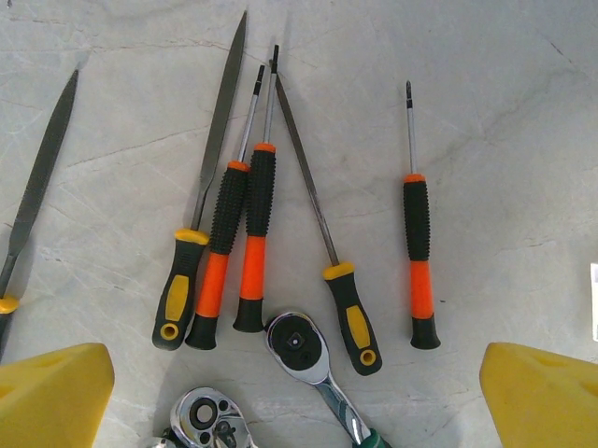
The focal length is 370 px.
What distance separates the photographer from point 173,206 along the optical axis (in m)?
0.188

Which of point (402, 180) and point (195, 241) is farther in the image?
point (402, 180)

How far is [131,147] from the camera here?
18.3cm

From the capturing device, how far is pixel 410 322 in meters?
0.209

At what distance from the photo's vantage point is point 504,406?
86 mm

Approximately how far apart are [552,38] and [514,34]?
0.080ft

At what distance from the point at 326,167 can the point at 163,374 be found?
0.140m

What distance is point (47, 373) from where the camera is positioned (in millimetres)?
73

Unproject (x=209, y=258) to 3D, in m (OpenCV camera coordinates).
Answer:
(-0.042, 0.016, 0.183)

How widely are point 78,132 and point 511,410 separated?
203 mm

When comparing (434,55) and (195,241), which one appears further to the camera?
(434,55)

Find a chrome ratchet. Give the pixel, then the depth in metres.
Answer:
(304, 347), 0.184 metres

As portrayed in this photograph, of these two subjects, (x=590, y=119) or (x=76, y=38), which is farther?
(x=590, y=119)

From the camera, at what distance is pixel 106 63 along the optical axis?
17.9 centimetres

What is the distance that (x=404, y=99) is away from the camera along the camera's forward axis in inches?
7.90

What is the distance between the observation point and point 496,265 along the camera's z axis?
0.704ft

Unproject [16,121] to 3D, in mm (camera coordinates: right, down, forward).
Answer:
(-134, -50, 175)

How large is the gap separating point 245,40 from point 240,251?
109 millimetres
